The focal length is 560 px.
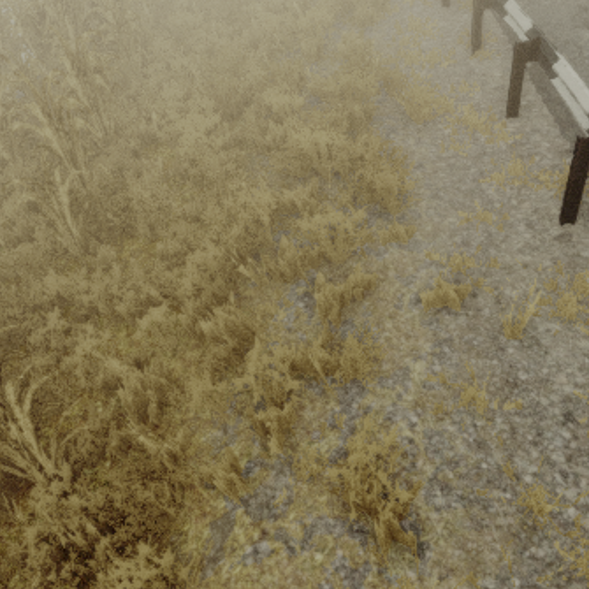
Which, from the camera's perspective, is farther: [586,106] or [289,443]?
[586,106]

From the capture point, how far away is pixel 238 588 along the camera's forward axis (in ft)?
12.2

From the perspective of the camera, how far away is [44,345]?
521 cm

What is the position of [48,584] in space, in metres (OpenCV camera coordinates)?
(-1.58, 1.81, 3.87)

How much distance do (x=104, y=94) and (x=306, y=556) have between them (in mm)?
6069

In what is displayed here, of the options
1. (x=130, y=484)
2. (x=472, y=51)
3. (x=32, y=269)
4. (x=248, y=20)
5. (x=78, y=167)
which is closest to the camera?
(x=130, y=484)

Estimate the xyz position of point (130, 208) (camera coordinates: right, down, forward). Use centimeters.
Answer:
(-179, -96, 598)

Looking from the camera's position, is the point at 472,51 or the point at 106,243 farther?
the point at 472,51

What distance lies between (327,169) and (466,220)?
1.49m

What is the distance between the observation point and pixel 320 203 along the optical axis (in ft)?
19.9

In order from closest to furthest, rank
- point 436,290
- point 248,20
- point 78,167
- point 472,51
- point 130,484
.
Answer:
point 130,484 < point 436,290 < point 78,167 < point 472,51 < point 248,20

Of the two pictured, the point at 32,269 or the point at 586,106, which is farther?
the point at 32,269

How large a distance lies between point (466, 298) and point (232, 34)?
7.27m

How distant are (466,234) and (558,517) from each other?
2.57 m

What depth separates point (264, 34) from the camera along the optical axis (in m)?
9.24

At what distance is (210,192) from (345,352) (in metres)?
2.90

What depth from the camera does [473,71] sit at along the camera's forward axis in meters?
7.60

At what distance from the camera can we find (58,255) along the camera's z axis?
622 cm

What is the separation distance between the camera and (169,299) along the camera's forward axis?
203 inches

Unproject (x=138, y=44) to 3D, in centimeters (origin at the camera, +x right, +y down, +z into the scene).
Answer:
(-270, -430, 904)

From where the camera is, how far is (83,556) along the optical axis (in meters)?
4.02

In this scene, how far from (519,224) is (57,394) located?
4399mm

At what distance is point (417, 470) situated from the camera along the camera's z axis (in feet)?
13.2
